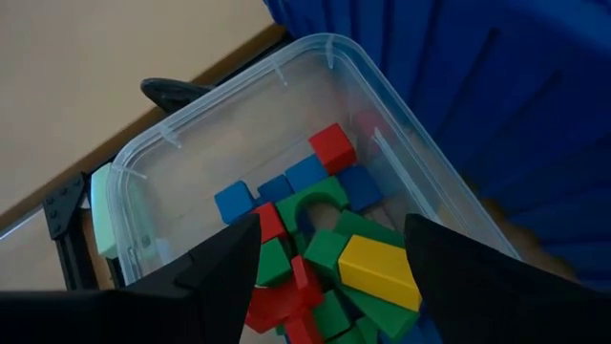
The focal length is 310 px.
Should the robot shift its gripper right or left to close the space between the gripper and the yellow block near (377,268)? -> right
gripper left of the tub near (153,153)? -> nope
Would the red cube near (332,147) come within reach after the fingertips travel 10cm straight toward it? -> nope
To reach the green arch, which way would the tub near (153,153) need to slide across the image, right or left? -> right
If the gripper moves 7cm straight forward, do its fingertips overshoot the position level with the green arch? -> nope
